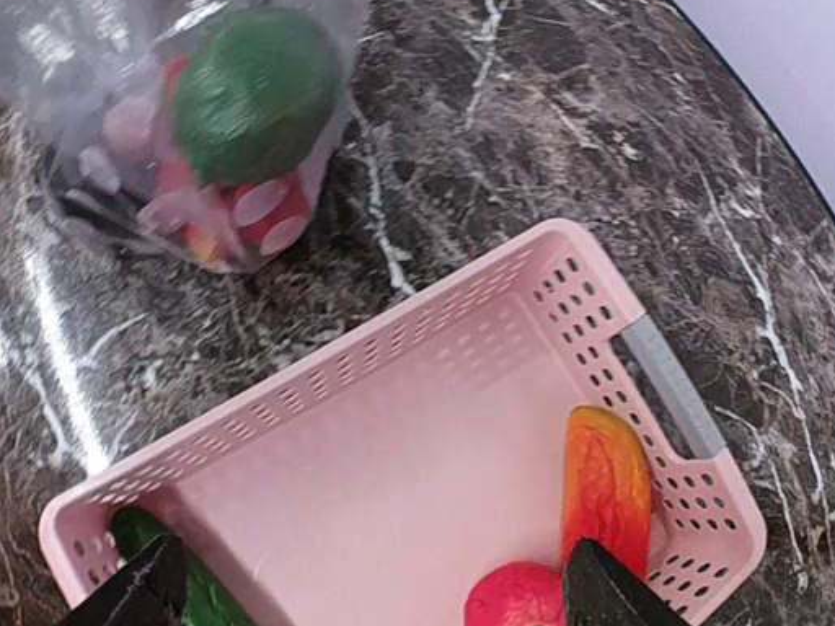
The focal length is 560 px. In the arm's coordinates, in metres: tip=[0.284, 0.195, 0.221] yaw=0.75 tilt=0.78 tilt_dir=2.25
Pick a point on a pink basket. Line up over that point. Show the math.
Pink basket: pixel (351, 491)
Where the gripper would land: (350, 507)
Error right in the image ~ 0.000 m
Error up in the image ~ 0.009 m
Image right, in the arm's axes = (cos(yaw), sin(yaw)) = (cos(0.75), sin(0.75)) = (0.732, 0.682)
Image up, in the arm's axes = (-sin(yaw), cos(yaw)) = (-0.682, 0.732)
Move = error right * image right + error up * image up = 0.000 * (0.732, 0.682) + 0.009 * (-0.682, 0.732) = (-0.006, 0.007) m
New position = tip + move = (0.284, 0.195) + (-0.006, 0.007) = (0.278, 0.202) m
Length of the move = sqrt((-0.006)**2 + 0.007**2) = 0.009 m
Lined up before the move (within 0.02 m)? 0.009 < 0.02, so yes
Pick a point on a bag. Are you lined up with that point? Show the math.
Bag: pixel (220, 92)
Where the gripper would land: (350, 507)
Error right in the image ~ -0.053 m
Error up in the image ~ 0.150 m
Image right, in the arm's axes = (cos(yaw), sin(yaw)) = (cos(0.75), sin(0.75)) = (0.732, 0.682)
Image up, in the arm's axes = (-sin(yaw), cos(yaw)) = (-0.682, 0.732)
Move = error right * image right + error up * image up = -0.053 * (0.732, 0.682) + 0.150 * (-0.682, 0.732) = (-0.141, 0.074) m
New position = tip + move = (0.284, 0.195) + (-0.141, 0.074) = (0.143, 0.269) m
Length of the move = sqrt((-0.141)**2 + 0.074**2) = 0.159 m
Lined up (within 0.02 m)? 0.159 >= 0.02, so no
